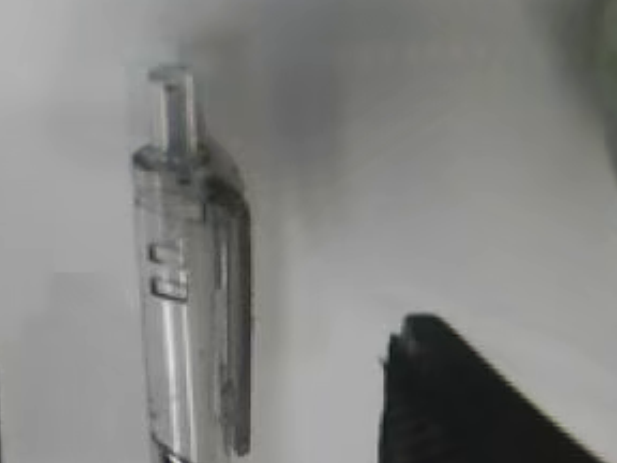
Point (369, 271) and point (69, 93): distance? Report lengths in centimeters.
About 5.0 centimeters
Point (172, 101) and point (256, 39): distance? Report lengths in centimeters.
About 1.4 centimeters
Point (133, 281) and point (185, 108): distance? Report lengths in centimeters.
About 2.8 centimeters
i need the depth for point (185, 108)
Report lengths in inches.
About 5.4 inches
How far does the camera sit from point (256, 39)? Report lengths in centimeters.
About 13.7 centimeters
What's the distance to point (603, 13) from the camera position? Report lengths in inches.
About 5.2 inches
